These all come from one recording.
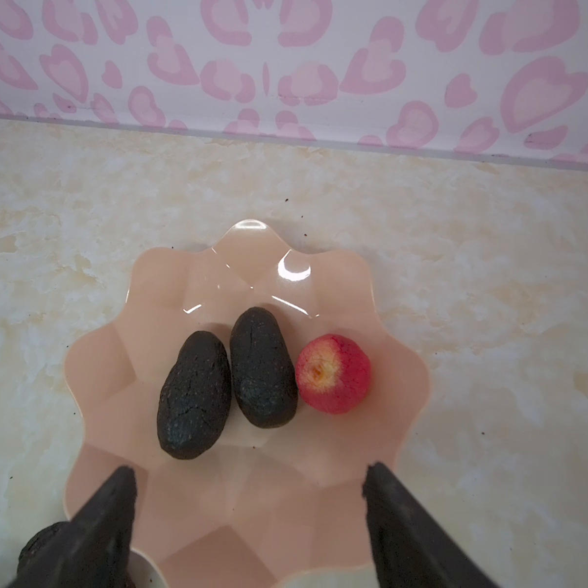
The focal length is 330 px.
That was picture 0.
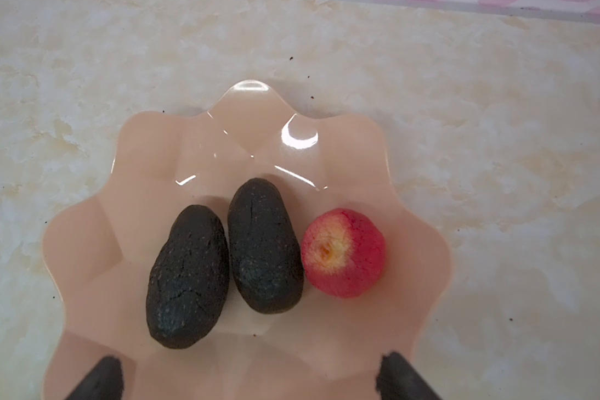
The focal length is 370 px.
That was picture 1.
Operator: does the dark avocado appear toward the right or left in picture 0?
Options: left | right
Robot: left
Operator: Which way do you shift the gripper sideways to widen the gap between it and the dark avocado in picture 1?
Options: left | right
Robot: right
